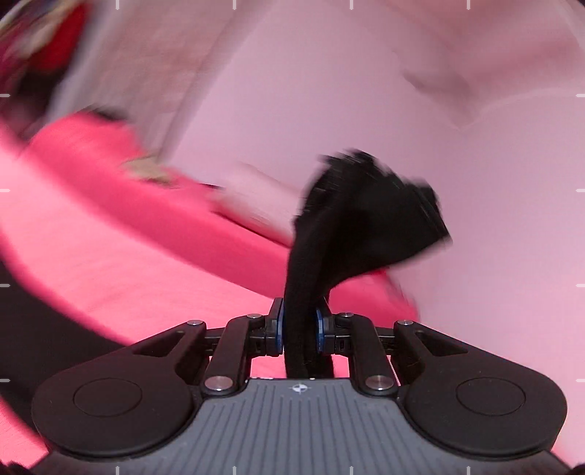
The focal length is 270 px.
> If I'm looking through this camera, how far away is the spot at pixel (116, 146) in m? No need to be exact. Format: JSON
{"result_m": 1.0}
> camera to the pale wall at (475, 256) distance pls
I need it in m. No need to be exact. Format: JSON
{"result_m": 0.9}
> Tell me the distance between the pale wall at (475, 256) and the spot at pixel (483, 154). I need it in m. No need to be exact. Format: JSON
{"result_m": 0.5}
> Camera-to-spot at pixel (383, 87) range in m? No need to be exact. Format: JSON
{"result_m": 1.4}
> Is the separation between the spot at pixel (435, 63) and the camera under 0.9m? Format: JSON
{"result": false}
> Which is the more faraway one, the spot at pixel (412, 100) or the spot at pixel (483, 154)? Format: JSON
{"result": "spot at pixel (412, 100)"}
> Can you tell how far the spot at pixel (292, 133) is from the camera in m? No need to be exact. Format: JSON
{"result_m": 1.5}
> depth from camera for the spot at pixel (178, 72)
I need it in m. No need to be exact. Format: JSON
{"result_m": 1.4}
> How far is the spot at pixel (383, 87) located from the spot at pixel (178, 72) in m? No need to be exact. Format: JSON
{"result_m": 1.3}
